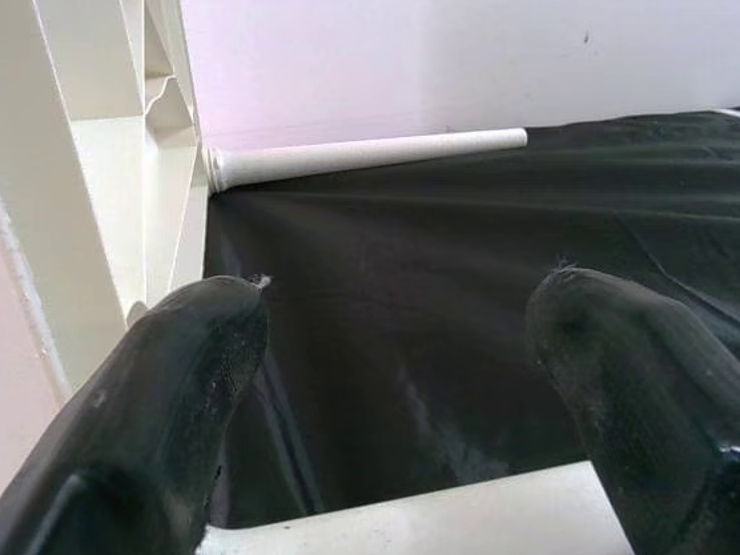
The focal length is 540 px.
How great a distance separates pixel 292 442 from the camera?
0.259 meters

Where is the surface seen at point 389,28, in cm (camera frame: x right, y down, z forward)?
(2.4, -32.1, 69.6)

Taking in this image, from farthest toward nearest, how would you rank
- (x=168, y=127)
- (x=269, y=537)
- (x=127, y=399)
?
(x=168, y=127)
(x=269, y=537)
(x=127, y=399)

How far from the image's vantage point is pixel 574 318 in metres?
0.086

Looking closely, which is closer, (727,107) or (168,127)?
(168,127)

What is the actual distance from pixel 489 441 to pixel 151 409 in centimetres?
22.6

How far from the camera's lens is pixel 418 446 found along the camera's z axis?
0.260 m

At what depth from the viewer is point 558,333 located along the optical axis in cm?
9.1

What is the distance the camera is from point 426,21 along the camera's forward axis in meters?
0.707

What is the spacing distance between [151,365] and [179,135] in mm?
452

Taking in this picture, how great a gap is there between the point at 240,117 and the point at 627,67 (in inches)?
22.57

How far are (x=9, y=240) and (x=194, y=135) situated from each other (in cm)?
41.8

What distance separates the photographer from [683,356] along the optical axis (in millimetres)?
67

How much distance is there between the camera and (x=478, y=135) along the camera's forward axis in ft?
2.215

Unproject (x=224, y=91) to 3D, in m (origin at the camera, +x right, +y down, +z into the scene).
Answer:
(-0.182, -0.232, 0.664)

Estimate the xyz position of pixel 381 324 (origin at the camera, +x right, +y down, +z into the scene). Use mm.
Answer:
(7, 30, 352)

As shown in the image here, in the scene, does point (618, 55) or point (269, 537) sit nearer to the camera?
point (269, 537)

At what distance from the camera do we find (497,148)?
2.221 ft

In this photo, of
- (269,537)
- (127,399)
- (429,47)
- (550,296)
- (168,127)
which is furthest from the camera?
(429,47)

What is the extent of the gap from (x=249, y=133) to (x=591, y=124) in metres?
0.495

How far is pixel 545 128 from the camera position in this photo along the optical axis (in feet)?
2.571

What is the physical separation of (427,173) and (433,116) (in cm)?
18.0
